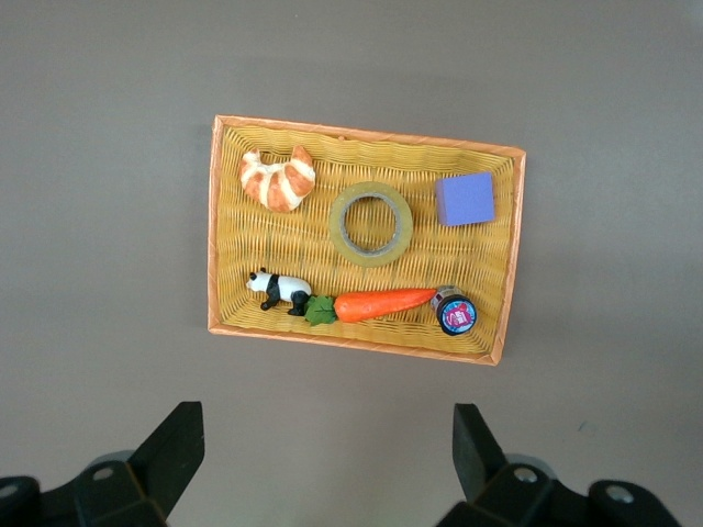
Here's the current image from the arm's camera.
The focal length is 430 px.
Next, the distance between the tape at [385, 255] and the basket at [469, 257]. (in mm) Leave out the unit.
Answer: 129
